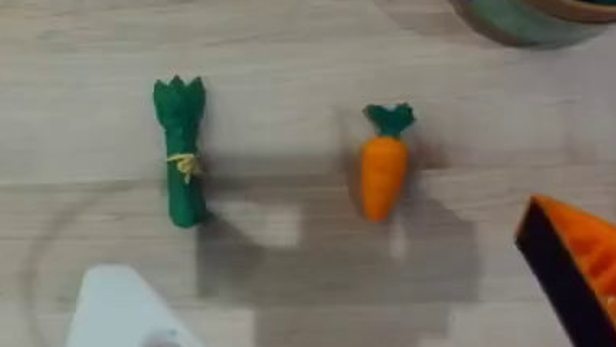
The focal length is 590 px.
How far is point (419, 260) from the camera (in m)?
0.402
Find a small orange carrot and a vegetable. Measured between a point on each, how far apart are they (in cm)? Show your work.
Small orange carrot: at (383, 153), depth ≈ 38.0 cm
Vegetable: at (177, 96), depth ≈ 39.5 cm
Difference in the image plane ≈ 14.0 cm
Depth difference = 39.5 − 38.0 = 1.5 cm
Distance = √(difference in the image plane² + depth difference²) = √(14.0² + 1.5²) = 14.1 cm
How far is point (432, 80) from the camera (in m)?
0.412
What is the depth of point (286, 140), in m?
0.413
